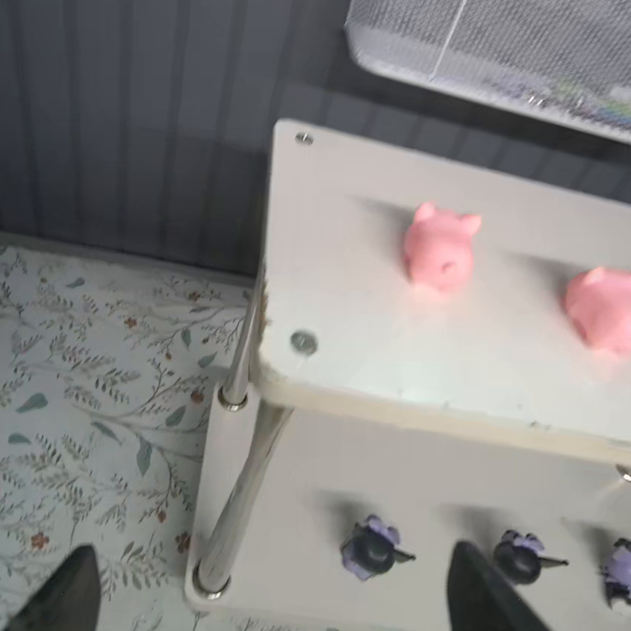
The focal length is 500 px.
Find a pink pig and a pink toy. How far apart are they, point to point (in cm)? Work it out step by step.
Pink pig: at (438, 236), depth ≈ 24.1 cm
Pink toy: at (608, 311), depth ≈ 23.9 cm
Gap in the image plane ≈ 8.6 cm
Depth gap = 24.1 - 23.9 = 0.2 cm
Total distance = √(gap in the image plane² + depth gap²) = √(8.6² + 0.2²) = 8.6 cm
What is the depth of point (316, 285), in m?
0.233
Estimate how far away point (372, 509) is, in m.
0.470
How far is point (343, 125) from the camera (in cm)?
59.3
